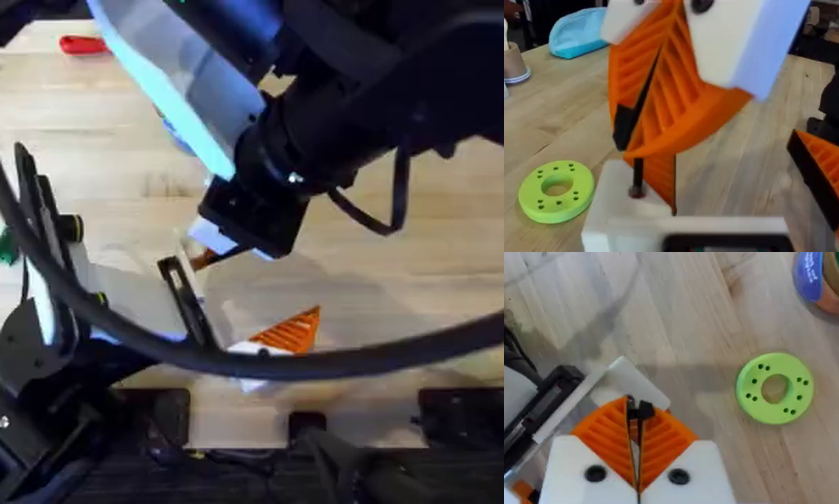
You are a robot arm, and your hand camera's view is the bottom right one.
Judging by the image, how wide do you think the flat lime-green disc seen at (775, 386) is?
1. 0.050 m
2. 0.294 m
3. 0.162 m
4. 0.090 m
4
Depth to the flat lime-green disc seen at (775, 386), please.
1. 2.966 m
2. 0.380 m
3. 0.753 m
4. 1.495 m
2
